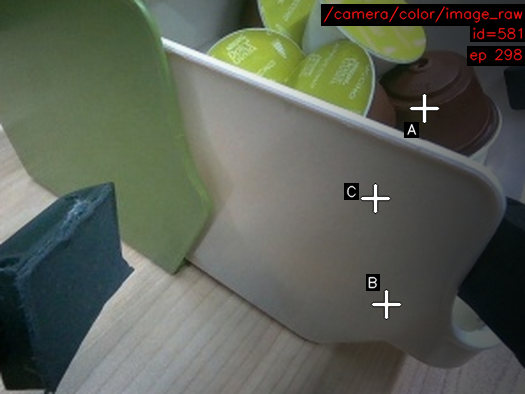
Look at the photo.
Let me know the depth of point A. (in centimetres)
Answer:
16cm.
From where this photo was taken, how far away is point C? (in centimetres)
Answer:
8cm.
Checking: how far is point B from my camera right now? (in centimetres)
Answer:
10cm.
